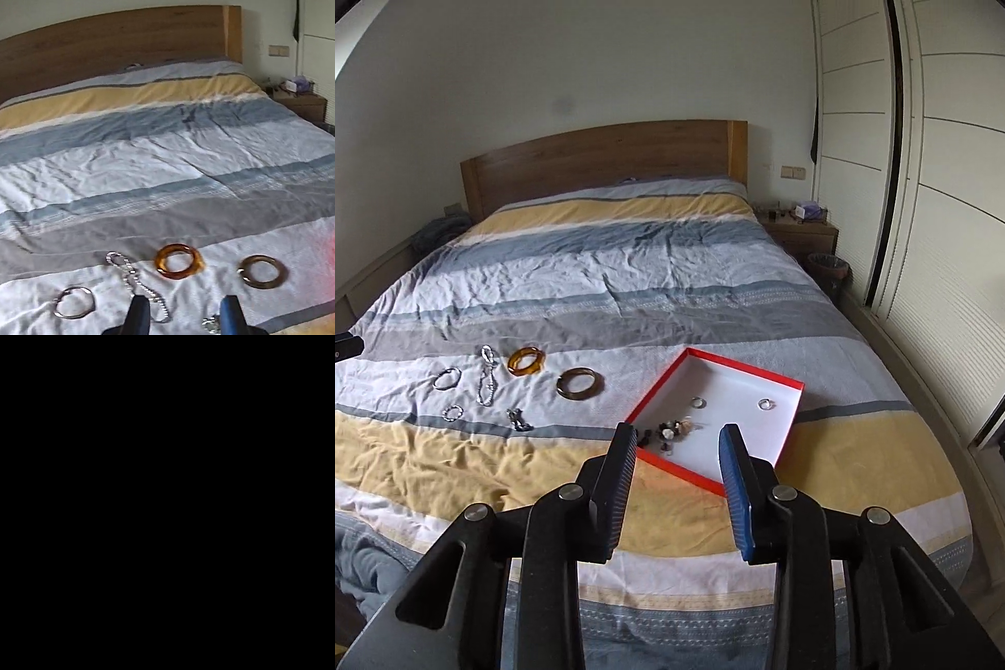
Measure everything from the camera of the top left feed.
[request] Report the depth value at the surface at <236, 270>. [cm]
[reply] around 47.0 centimetres
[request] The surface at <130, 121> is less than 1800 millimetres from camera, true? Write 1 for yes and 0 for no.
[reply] 1
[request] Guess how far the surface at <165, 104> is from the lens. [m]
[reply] around 1.357 metres
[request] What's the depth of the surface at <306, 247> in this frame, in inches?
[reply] around 19.4 inches
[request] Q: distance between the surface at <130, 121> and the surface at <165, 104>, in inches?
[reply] around 9.4 inches
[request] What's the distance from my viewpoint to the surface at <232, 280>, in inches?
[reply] around 17.8 inches
